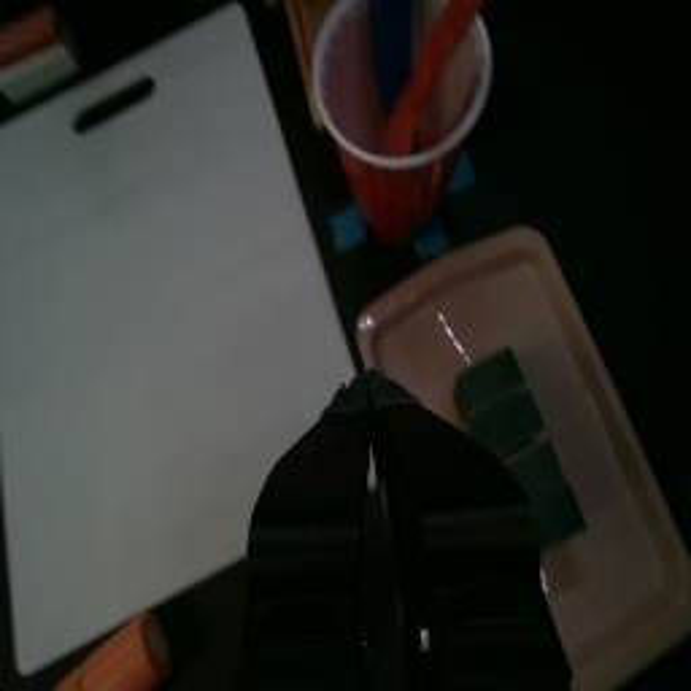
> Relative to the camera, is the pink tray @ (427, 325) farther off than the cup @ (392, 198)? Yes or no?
yes
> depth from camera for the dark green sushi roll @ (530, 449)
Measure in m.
About 0.246 meters from the camera.
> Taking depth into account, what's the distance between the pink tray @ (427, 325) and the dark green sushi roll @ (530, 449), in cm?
My estimate is 9.3 centimeters.
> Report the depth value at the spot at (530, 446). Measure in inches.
9.7 inches.
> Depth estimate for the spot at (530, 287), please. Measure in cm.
Its depth is about 29.9 centimeters.
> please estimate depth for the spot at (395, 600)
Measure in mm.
I'd say 266 millimeters.
